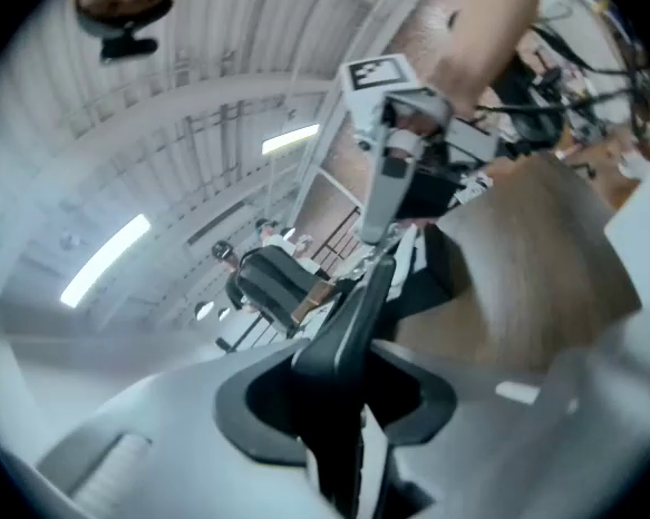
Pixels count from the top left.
Looking at this photo, what's the depth of the spot at pixel <201, 325> (m)? Format: JSON
Answer:
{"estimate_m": 4.05}
From this vantage point, how far off is the spot at pixel <256, 178> (m)? Format: JSON
Answer:
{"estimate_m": 2.98}
What's the depth of the spot at pixel <177, 265> in this frame (m)? Format: JSON
Answer:
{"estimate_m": 2.87}
How far away from the viewer does the spot at pixel <300, 177> sit (m)? Format: JSON
Answer:
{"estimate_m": 4.11}
Which of these is closer to the viewer: the spot at pixel <287, 311> or the spot at pixel <196, 187>? Format: JSON
Answer:
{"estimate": "spot at pixel <287, 311>"}
Estimate the camera's range to the spot at pixel <234, 129>. [m] Format: JSON
Answer:
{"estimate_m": 1.84}
From the spot at pixel <201, 325>, how far is the spot at pixel <234, 129> (m)? Format: JSON
Answer:
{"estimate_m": 4.88}
